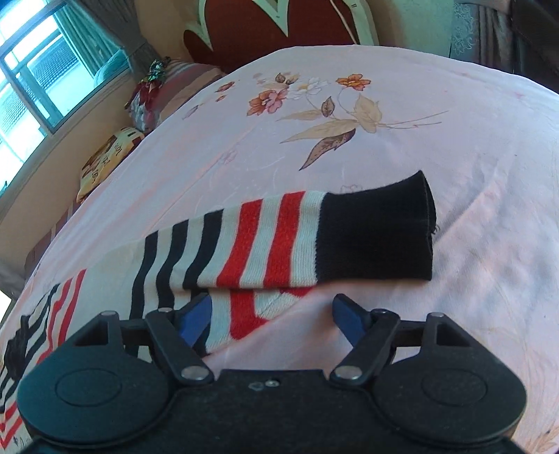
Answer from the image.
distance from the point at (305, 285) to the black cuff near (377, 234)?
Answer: Approximately 5 centimeters.
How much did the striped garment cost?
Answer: The photo can't show its price
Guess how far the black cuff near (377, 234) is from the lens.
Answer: Approximately 14 centimeters.
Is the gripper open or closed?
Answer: Open, with its fingers apart
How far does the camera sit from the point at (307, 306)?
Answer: Approximately 15 centimeters.
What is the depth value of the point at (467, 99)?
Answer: Approximately 18 centimeters.
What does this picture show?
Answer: A black gripper is reaching toward the sleeve of a red, black and white striped garment lying on a bed with a pale pink floral sheet, with a window and cushions in the background.
